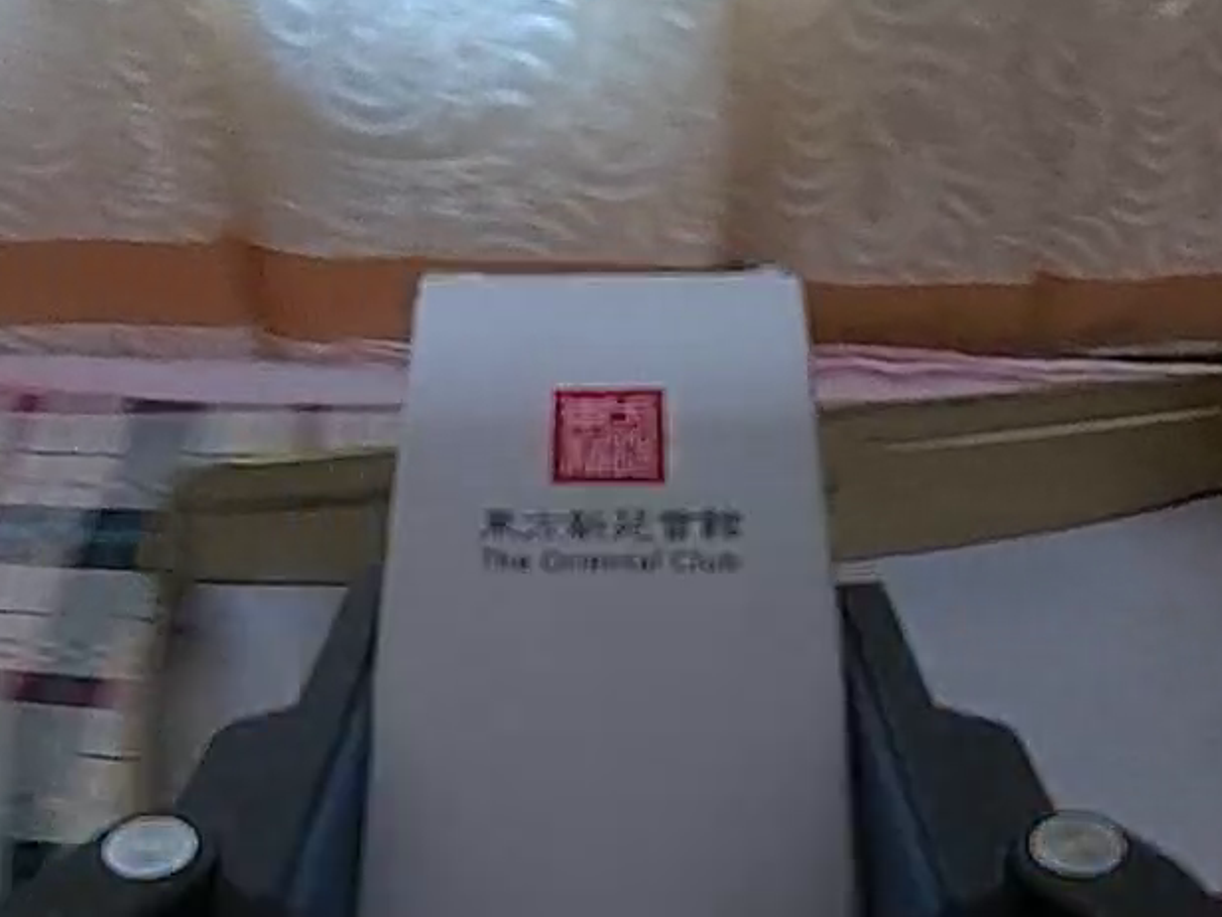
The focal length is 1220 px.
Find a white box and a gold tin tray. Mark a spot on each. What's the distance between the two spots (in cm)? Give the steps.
White box: at (610, 866), depth ≈ 8.9 cm
Gold tin tray: at (951, 473), depth ≈ 27.9 cm
Gap in the image plane ≈ 8.0 cm
Depth gap = 27.9 − 8.9 = 19.0 cm
Straight-line distance = √(gap in the image plane² + depth gap²) = √(8.0² + 19.0²) = 20.6 cm
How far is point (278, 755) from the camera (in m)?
0.088
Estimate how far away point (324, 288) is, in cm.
36.0
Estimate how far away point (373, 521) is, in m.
0.244
